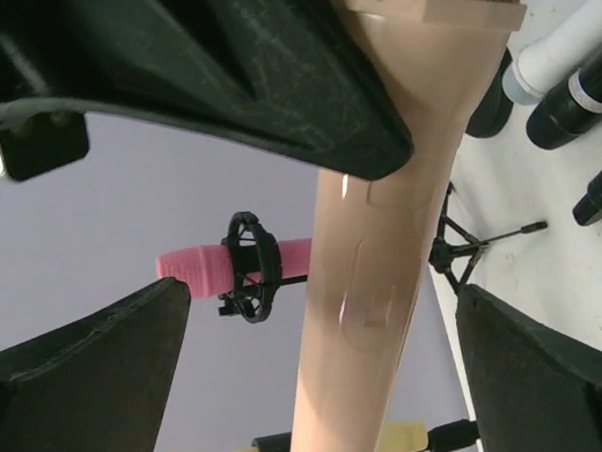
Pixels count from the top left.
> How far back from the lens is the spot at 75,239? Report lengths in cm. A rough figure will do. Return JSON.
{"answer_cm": 69}
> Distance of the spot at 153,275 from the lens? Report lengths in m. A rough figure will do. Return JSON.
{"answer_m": 0.69}
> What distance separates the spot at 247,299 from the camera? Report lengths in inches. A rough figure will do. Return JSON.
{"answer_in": 18}
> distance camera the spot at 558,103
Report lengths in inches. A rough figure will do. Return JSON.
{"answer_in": 15}
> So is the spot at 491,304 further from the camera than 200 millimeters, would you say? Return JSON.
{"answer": false}
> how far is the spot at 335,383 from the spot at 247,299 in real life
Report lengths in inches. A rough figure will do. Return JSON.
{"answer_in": 12}
